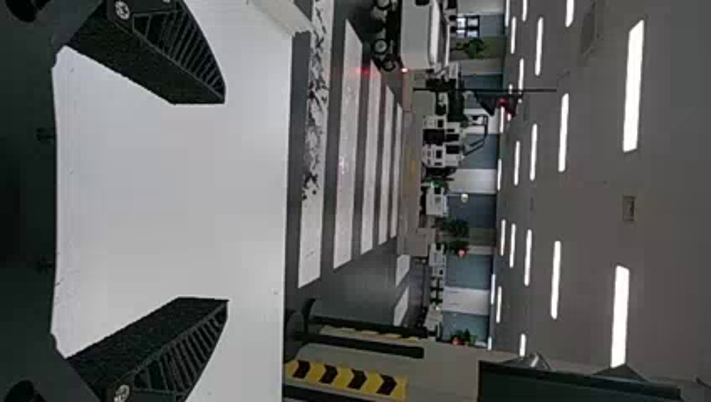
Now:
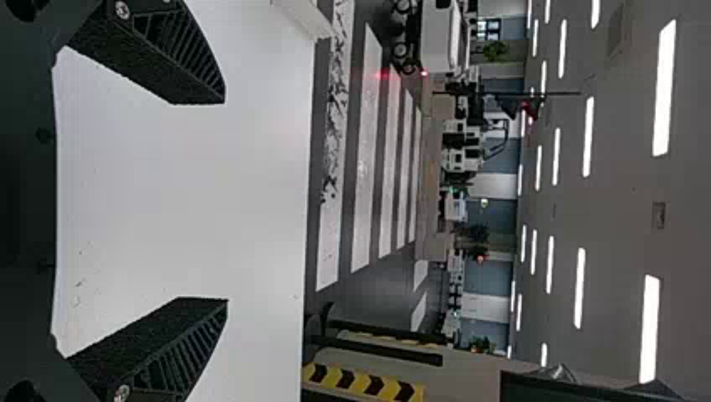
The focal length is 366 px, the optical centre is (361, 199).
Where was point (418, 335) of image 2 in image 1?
[400, 329]
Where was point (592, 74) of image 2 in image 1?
[567, 72]
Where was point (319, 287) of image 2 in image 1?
[301, 283]
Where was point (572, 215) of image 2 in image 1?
[549, 209]
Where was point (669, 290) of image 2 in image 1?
[638, 279]
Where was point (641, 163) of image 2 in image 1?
[613, 159]
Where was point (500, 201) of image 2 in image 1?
[480, 196]
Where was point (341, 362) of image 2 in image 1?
[324, 358]
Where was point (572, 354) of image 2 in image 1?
[550, 343]
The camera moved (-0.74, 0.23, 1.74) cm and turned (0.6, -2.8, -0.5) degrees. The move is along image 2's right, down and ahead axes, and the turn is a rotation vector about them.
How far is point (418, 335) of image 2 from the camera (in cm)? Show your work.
Same point in image 1: (400, 329)
Lens distortion: small
Corrected for the turn = (400, 329) rotated by (-0.6, 2.8, 0.5) degrees = (417, 335)
Disparity in x = 417 - 418 = -1 px, too small to triangulate
Depth by eye: about 256.0 cm
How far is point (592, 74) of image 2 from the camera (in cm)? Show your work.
Same point in image 1: (567, 72)
Lens distortion: small
Corrected for the turn = (567, 72) rotated by (-0.6, 2.8, 0.5) degrees = (592, 75)
Disparity in y = 75 - 74 = 1 px, too small to triangulate
Depth by eye: about 570.1 cm
